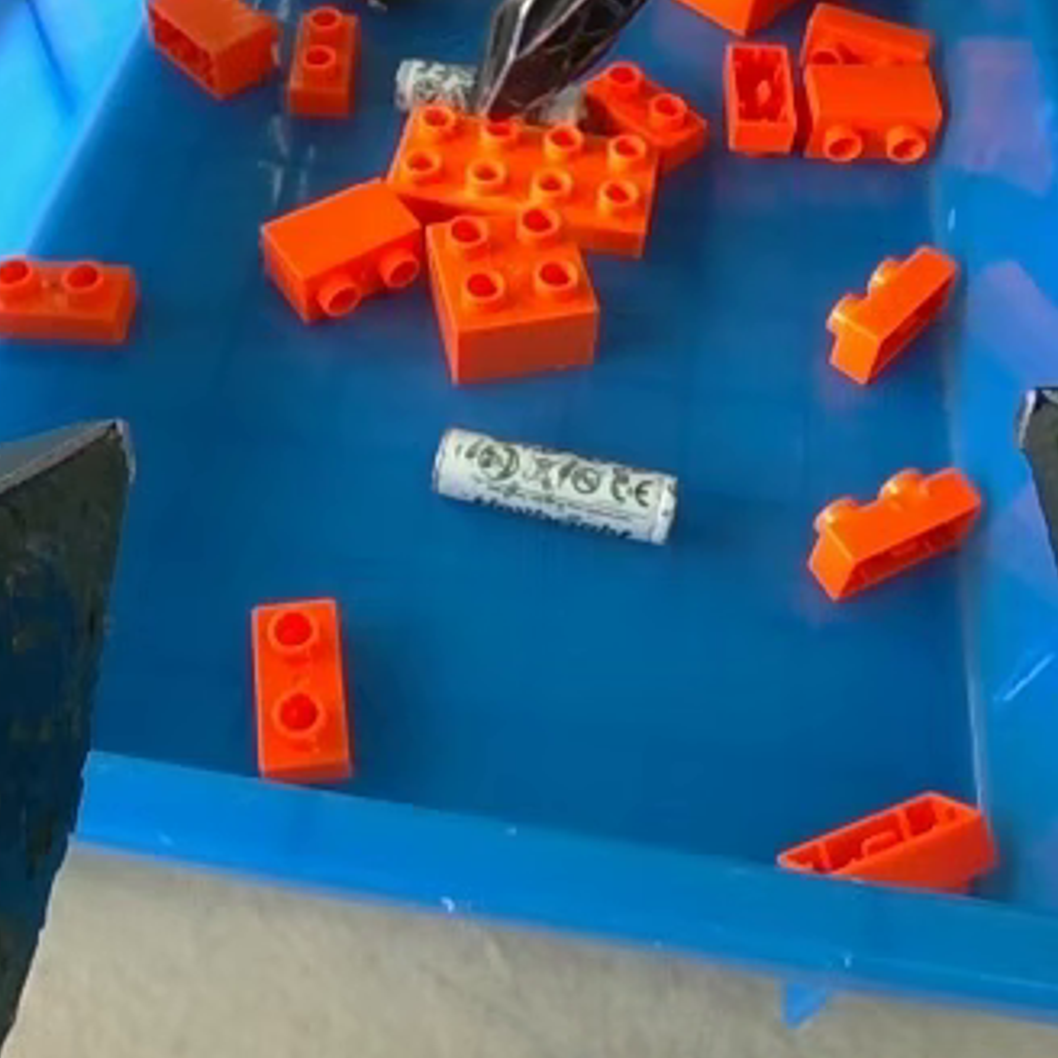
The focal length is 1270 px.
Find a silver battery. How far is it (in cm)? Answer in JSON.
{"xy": [553, 485], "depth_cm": 23.2}
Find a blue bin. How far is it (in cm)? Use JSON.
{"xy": [598, 720], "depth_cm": 21.8}
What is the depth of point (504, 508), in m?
0.24
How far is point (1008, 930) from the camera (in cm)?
14.5
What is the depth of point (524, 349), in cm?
25.3
